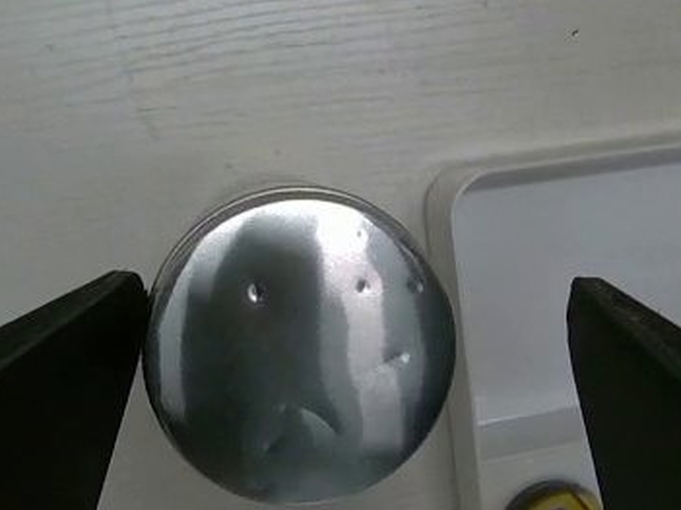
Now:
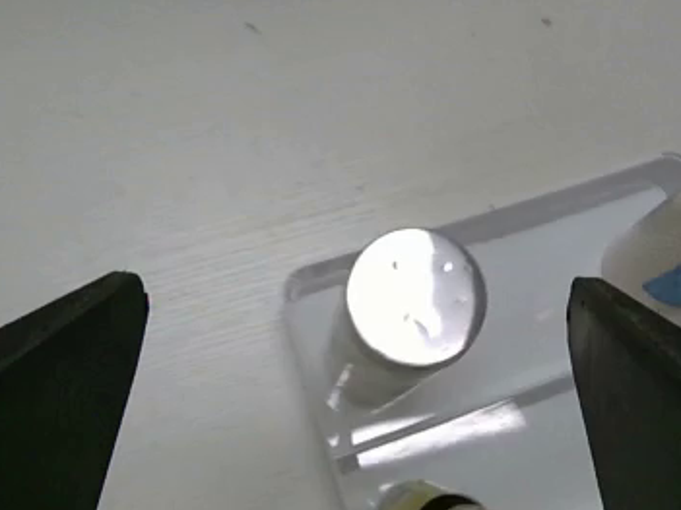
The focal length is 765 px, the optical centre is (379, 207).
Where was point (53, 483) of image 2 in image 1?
on the gripper
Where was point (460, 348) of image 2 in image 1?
out of view
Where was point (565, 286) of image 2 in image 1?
out of view
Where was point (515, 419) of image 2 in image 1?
out of view
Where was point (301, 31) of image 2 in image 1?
out of view
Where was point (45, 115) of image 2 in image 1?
out of view
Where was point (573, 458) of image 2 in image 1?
out of view
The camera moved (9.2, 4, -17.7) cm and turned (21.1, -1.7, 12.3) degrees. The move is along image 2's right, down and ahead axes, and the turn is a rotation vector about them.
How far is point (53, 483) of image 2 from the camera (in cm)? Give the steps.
Same point in image 1: it moves with the camera, so can't triangulate
Estimated depth: about 10.9 cm
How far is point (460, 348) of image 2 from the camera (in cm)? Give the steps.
Same point in image 1: out of view, so can't triangulate
Estimated depth: about 30.2 cm
